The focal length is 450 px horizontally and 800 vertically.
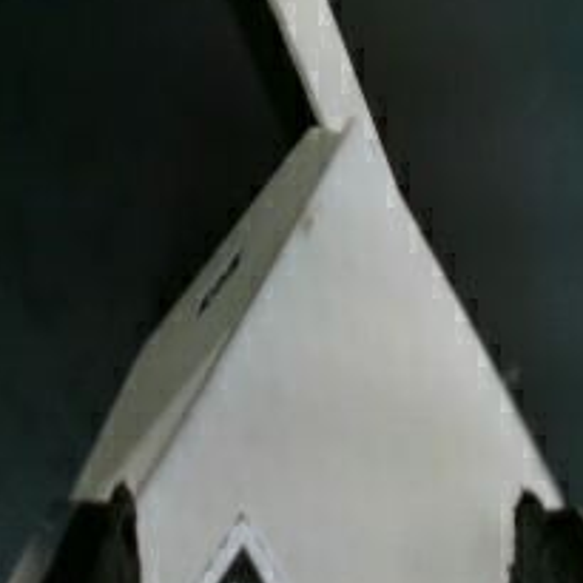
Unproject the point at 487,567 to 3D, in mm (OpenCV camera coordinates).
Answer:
(40, 31, 91)

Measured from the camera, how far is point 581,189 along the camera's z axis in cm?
27.3

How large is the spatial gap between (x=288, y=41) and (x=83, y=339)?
150 mm

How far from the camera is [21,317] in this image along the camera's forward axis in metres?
0.255

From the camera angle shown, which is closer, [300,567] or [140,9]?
[300,567]

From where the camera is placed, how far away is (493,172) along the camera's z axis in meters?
0.267

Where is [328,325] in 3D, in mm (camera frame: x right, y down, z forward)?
(7, 4, 86)

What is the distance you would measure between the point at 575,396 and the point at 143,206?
10.92 inches

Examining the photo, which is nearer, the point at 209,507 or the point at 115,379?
the point at 209,507

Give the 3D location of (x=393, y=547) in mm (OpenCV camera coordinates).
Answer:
(21, 29, 91)

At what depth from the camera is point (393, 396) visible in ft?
0.286

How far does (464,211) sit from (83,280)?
222mm

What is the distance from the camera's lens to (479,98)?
26.1 centimetres

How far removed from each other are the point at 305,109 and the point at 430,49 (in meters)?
0.074

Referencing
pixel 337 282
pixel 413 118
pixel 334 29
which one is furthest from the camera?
pixel 413 118

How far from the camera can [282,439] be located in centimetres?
8.9

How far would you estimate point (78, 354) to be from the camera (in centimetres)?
26.0

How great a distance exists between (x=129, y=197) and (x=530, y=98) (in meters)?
0.234

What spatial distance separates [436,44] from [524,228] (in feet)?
0.279

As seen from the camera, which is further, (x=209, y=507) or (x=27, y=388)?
(x=27, y=388)

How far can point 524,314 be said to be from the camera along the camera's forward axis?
279 millimetres

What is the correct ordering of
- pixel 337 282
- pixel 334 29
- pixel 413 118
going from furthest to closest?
1. pixel 413 118
2. pixel 334 29
3. pixel 337 282

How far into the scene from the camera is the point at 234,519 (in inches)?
3.57
